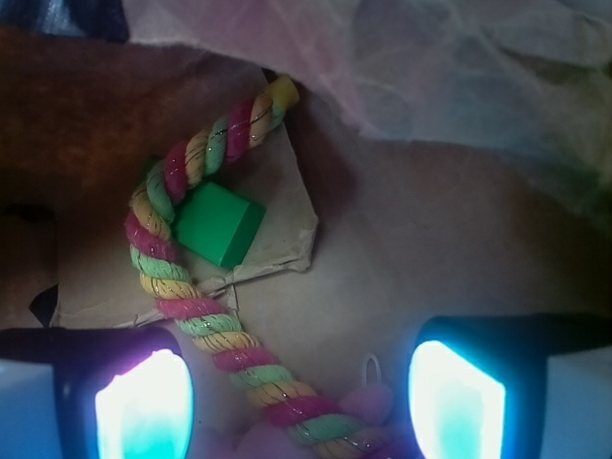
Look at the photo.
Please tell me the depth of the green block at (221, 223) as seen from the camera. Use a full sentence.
From the lens, the green block at (221, 223) is about 4.9 inches away.
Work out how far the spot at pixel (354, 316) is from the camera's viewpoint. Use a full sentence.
The camera sees the spot at pixel (354, 316) at a depth of 4.8 inches.
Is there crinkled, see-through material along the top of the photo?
Yes, there is.
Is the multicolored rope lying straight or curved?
It is curved.
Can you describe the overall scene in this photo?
A twisted rope in pink, yellow and pale green curves across a dim brownish surface, beside a green block resting on what looks like a piece of cardboard. Pale, translucent crinkled material lies along the top. Two dark gripper fingers with brightly glowing faces show at the bottom corners.
